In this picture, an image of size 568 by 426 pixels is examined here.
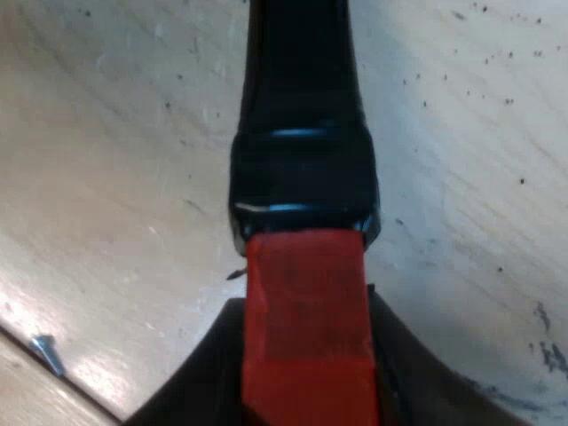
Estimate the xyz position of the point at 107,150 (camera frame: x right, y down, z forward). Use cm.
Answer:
(-6.1, -2.4, 18.2)

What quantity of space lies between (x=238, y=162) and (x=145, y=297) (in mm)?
91

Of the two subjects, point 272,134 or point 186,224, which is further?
point 186,224

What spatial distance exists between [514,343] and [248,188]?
0.12m

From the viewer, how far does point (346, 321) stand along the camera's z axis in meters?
0.09

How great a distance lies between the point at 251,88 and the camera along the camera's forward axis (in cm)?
10.3

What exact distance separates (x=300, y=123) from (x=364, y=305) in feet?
0.11

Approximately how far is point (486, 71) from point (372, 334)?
0.444 feet

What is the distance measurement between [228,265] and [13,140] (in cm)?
8.4

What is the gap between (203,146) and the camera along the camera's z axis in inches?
7.18

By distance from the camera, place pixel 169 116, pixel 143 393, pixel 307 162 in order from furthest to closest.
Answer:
pixel 169 116, pixel 143 393, pixel 307 162

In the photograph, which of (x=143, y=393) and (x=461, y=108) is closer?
(x=143, y=393)

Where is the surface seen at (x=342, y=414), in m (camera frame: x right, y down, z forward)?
(0.008, 0.029, 0.082)

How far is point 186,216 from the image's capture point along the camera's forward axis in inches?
6.95

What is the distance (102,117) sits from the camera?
18.4 cm

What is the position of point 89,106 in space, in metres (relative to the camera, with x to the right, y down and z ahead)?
(-0.069, -0.039, 0.185)

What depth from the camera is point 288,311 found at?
0.286 ft

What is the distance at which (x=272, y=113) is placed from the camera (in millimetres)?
99

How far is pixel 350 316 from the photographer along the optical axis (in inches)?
3.39

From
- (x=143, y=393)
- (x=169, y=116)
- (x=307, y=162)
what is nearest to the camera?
(x=307, y=162)

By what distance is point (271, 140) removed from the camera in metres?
0.10

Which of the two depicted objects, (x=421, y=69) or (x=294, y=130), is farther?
(x=421, y=69)

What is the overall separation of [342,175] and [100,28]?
0.14 metres
